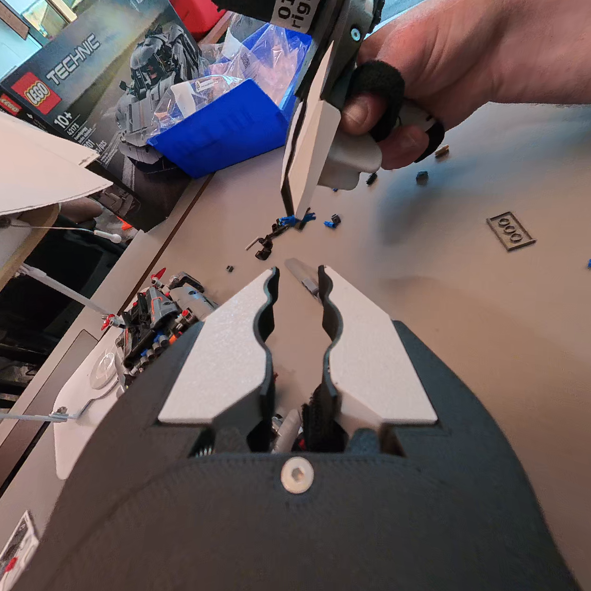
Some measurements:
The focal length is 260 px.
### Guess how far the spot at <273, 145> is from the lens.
I'd estimate 42.9 centimetres.

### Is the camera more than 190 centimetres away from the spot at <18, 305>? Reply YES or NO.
NO.

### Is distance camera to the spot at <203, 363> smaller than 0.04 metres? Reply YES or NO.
NO.

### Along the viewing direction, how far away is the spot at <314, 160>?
Roughly 15.1 centimetres.

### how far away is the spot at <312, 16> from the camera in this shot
Estimated at 19.2 centimetres.

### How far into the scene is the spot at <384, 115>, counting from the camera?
Looks like 16.3 centimetres.

